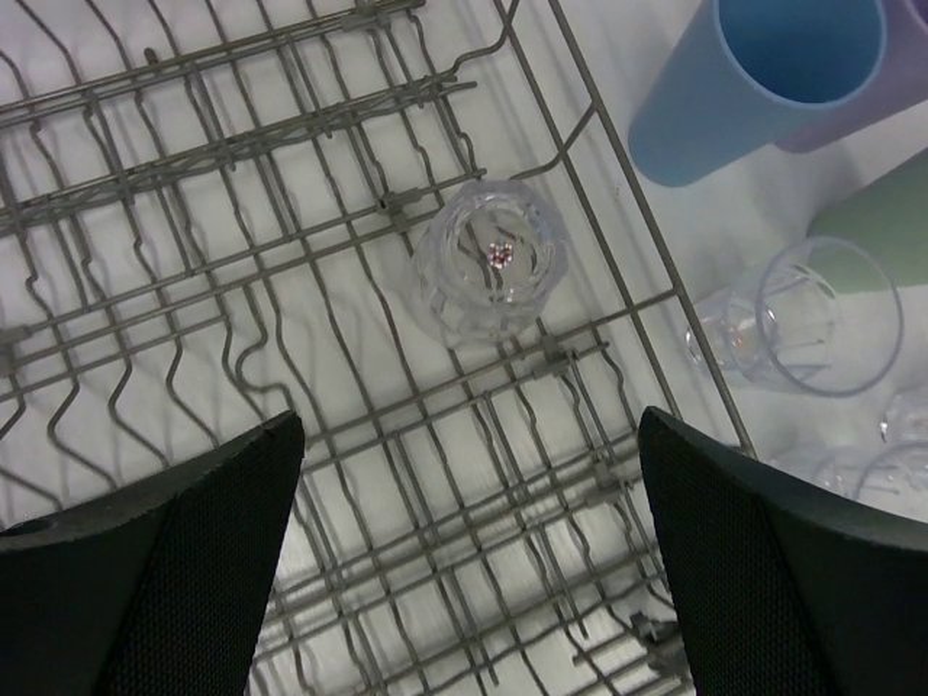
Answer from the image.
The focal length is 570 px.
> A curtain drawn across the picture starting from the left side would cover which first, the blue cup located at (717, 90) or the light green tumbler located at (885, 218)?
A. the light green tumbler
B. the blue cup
B
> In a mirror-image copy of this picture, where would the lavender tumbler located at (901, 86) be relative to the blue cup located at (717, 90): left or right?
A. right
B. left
B
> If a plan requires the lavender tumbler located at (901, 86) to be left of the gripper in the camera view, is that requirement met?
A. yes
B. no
B
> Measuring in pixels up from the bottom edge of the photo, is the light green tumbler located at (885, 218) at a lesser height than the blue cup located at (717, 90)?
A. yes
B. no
A
